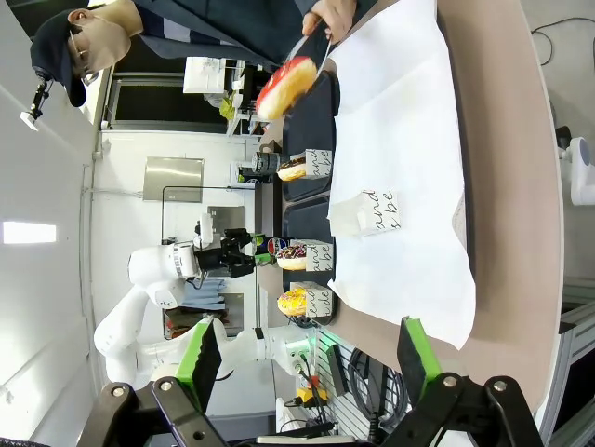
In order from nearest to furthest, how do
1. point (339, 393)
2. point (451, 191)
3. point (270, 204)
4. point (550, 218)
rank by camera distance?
point (550, 218) → point (451, 191) → point (339, 393) → point (270, 204)

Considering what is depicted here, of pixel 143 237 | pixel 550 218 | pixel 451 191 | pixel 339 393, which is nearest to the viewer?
pixel 550 218

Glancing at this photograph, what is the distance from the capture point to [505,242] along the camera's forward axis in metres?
0.277

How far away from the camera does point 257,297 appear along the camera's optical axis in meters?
4.372

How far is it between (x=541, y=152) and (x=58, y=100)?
12.371 ft

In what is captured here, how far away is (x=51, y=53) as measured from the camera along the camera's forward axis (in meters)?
0.485

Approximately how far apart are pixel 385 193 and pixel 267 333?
0.877 metres

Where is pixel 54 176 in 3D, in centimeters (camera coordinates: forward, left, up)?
(272.6, 244.5, 53.7)

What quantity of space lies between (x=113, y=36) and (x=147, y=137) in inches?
150.27

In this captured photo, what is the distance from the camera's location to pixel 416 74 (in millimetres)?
375

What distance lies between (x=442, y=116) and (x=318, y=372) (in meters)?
0.963

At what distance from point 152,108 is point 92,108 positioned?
0.827 m

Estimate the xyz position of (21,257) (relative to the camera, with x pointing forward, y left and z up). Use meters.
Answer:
(2.134, 2.314, -0.229)

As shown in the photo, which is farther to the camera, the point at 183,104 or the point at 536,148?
the point at 183,104

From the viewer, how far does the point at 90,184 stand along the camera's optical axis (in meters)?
3.643

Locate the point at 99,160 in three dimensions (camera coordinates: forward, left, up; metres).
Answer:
(3.756, 2.552, 0.893)

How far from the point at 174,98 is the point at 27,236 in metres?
2.689

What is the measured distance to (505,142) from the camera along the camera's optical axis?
0.274m

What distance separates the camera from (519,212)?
26.2 centimetres

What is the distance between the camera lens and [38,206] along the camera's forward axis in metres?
2.441

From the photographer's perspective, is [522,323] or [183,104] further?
[183,104]

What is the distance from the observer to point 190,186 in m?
4.148

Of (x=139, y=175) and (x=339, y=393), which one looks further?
(x=139, y=175)
